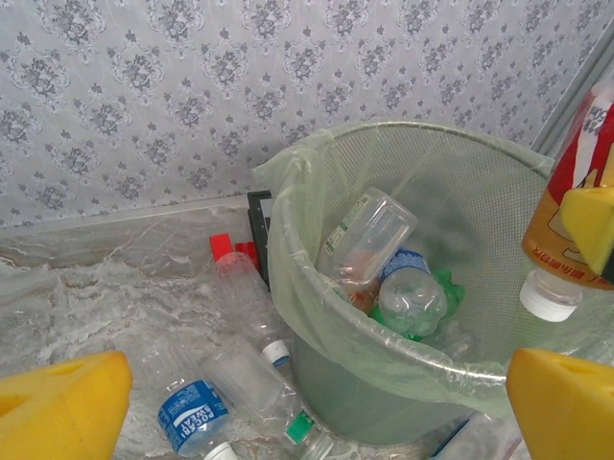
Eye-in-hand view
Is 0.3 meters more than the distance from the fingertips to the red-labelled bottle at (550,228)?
yes
